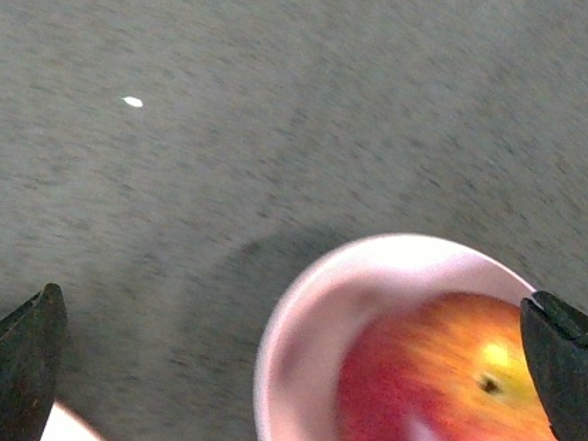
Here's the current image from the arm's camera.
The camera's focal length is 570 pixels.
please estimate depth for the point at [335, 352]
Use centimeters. 23.4 cm
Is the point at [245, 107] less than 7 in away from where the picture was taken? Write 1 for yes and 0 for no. 0
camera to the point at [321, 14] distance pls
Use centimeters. 33.3 cm
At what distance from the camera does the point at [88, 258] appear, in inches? 9.2 in
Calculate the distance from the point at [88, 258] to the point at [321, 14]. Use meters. 0.199 m
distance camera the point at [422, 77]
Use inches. 12.7 in
